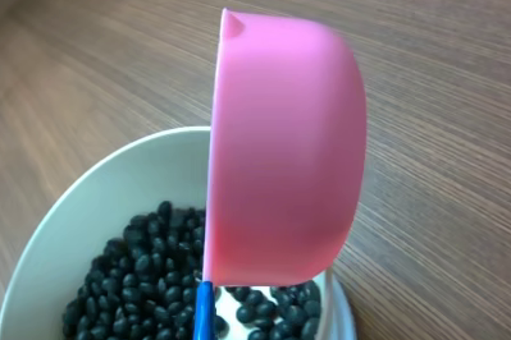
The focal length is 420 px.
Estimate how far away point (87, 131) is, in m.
0.445
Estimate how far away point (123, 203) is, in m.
0.241
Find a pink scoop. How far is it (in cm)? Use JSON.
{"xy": [288, 138], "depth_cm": 9.4}
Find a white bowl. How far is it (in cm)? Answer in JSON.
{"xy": [154, 173], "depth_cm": 22.8}
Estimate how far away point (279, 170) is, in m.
0.095
